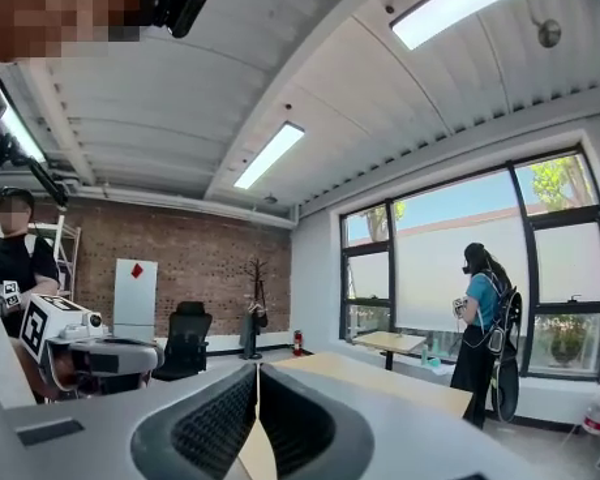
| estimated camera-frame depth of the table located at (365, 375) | 0.99 m |
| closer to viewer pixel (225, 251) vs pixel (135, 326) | Pixel (135, 326) |
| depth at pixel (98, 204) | 2.12 m |
